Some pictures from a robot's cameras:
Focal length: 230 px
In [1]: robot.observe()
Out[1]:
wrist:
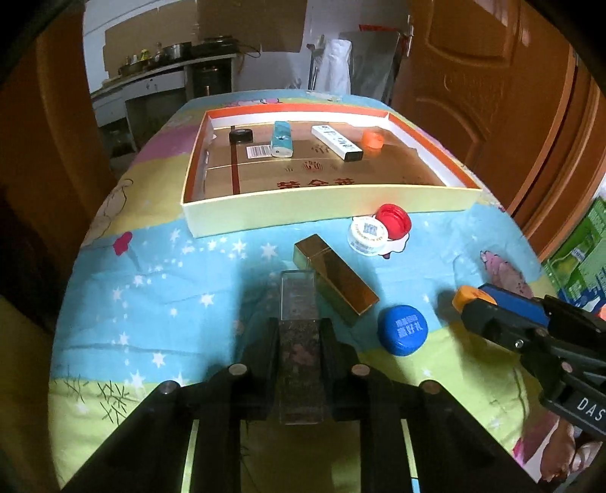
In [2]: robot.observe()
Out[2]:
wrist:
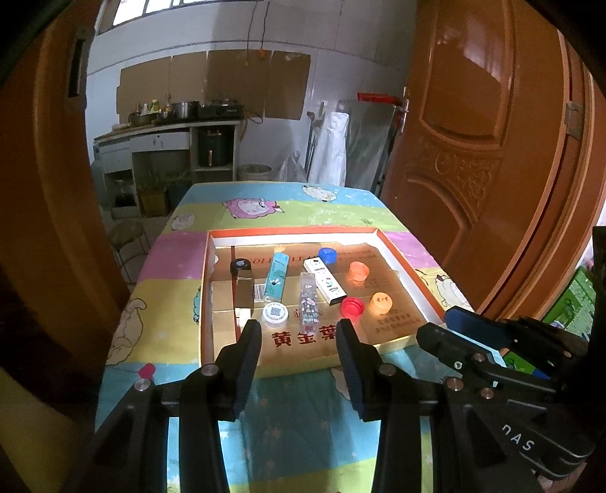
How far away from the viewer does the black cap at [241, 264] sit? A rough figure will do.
31 cm
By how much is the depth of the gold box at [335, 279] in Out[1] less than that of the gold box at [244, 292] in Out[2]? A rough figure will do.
13 cm
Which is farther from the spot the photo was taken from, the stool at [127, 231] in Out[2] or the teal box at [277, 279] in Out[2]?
the stool
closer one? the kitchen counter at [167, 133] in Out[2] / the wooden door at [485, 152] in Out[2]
the wooden door
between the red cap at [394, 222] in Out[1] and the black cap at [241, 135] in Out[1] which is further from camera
the black cap
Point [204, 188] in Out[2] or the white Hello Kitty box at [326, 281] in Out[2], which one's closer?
the white Hello Kitty box at [326, 281] in Out[2]
